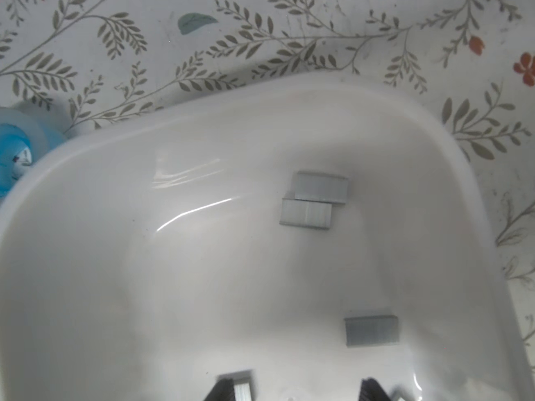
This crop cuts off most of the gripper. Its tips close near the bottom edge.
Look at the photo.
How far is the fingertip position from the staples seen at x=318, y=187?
3.6 inches, roughly.

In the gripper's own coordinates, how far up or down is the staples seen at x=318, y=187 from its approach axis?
You'd move 1.7 inches up.

